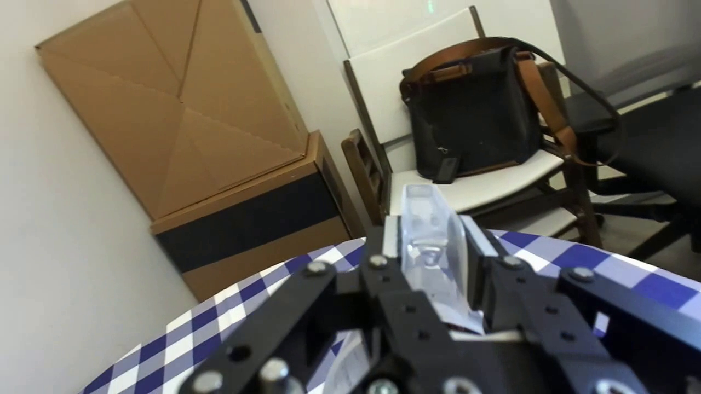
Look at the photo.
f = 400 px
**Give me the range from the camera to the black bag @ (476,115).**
About 113.2 cm.

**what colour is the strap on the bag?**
The strap is brown.

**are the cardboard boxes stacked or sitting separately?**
They're stacked, one on top of the other.

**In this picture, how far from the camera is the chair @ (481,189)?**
About 103.9 cm.

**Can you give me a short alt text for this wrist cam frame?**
A robot gripper holds a clear plastic object over a checked tablecloth, with boxes and chairs behind.

